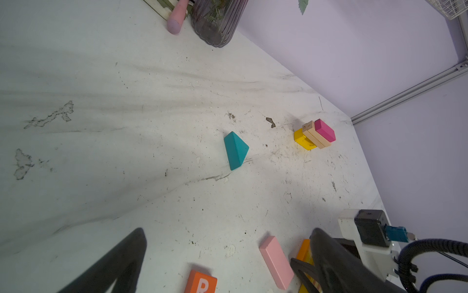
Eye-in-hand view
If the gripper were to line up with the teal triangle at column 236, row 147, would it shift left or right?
Right.
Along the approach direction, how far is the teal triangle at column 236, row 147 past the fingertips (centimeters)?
18.1 centimetres.
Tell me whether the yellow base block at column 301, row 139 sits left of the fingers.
No.
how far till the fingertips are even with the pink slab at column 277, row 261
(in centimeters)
8.5 centimetres.
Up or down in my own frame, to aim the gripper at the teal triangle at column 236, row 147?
Down.
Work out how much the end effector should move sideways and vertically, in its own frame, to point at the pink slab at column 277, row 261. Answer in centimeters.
Right by 7.3 centimetres / down by 17.1 centimetres.
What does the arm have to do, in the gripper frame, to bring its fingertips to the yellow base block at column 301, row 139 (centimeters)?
Right by 19.2 centimetres / down by 9.6 centimetres / forward by 32.7 centimetres.
